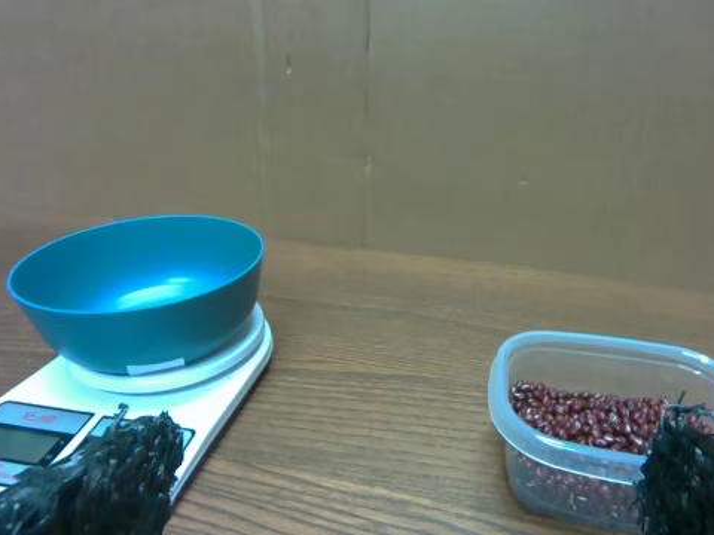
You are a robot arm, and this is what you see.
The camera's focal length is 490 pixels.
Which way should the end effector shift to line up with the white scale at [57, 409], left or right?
left
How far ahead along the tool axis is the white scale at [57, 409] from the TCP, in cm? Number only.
18.0
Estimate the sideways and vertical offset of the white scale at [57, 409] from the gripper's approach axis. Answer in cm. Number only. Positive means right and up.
-24.5, -15.2
